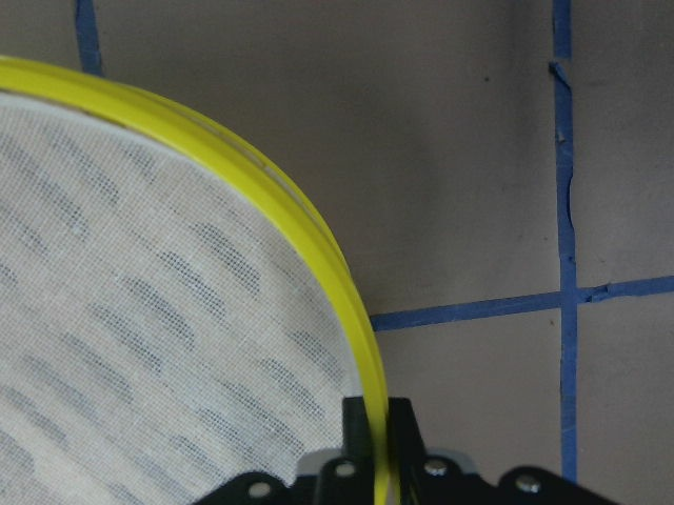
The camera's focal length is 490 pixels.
Give the depth of the spot at (272, 303) relative to the camera.
(1) 9 cm
(2) 16 cm
-> 2
Give me the range from the camera to the spot at (655, 172).
(1) 28 cm
(2) 44 cm
(3) 11 cm
(4) 17 cm
-> 1
Which of the spot at (643, 471) and the spot at (100, 479) is at the front, depth-wise?
(1) the spot at (100, 479)
(2) the spot at (643, 471)
-> 1
Now determine: the spot at (28, 400) or the spot at (656, 147), which is farther from the camera?
(1) the spot at (28, 400)
(2) the spot at (656, 147)
-> 2
How far back from the lens is the spot at (175, 397)?
(1) 9 cm
(2) 17 cm
(3) 4 cm
-> 2
